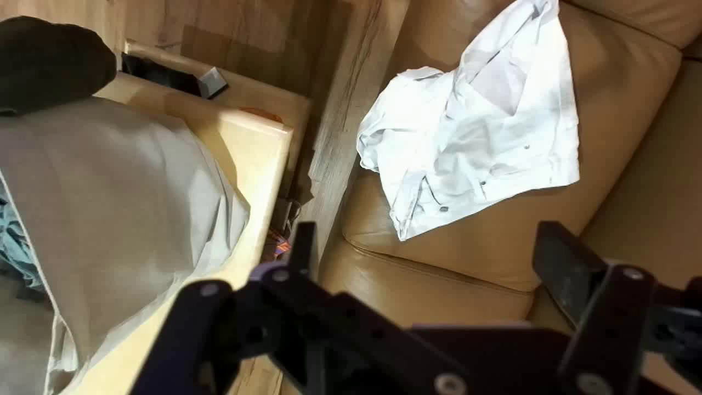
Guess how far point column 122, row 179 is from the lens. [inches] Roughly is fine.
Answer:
24 in
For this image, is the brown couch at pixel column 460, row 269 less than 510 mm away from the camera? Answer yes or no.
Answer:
no
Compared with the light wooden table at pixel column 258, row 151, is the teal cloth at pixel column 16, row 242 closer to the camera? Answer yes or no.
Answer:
yes
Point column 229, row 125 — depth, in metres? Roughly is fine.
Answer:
0.79 m
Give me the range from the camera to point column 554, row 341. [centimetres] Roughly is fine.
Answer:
9 cm
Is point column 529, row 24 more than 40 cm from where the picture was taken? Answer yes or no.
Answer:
yes
